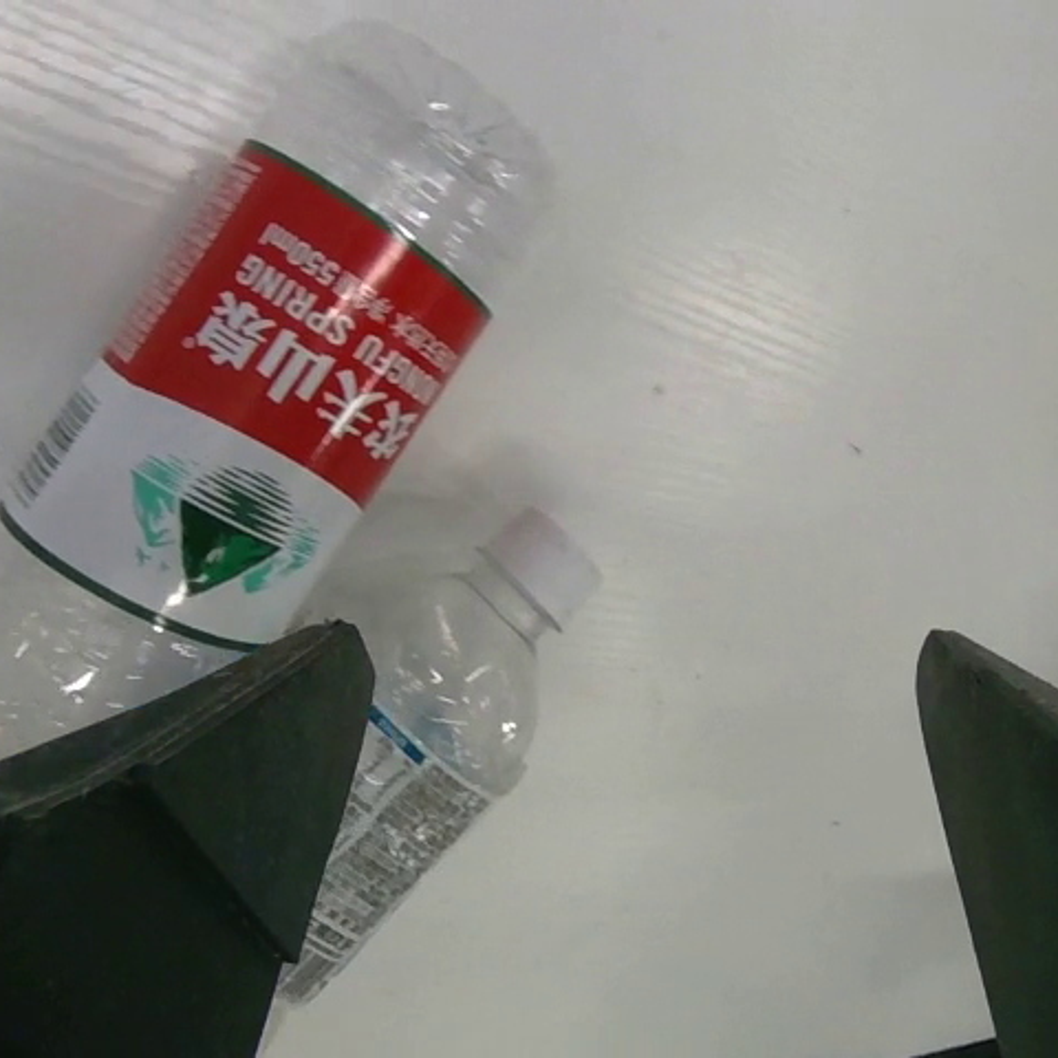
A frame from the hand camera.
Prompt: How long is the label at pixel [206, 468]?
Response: 3.6 inches

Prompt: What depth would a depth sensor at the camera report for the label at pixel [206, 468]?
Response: 7.3 inches

